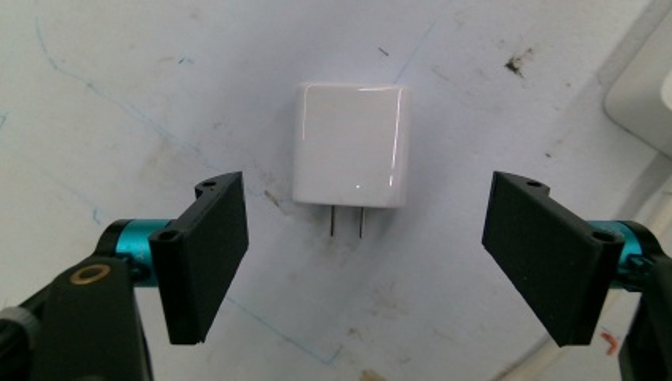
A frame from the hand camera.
Input: Who's closer to the camera, the point at 560,324 or the white plug adapter at 354,143?
Output: The nearer one is the point at 560,324.
Input: Who's closer to the camera, the point at 102,194 or the point at 550,51?
Output: The nearer one is the point at 550,51.
Input: Who's closer to the camera, the point at 97,99 or the point at 240,238?
Output: The nearer one is the point at 240,238.
Input: What distance is there between the point at 97,99 and the white plug adapter at 354,143?
Output: Estimated: 5.3 inches.
Input: Let me know the depth of the point at 593,80.
Output: Close to 5.9 inches.
Input: What's the camera depth reading for the point at 268,330?
Output: Somewhere near 6.9 inches.
Input: What is the true 3D distance from the point at 550,51 to the point at 560,324?
Output: I'd say 5.0 inches.
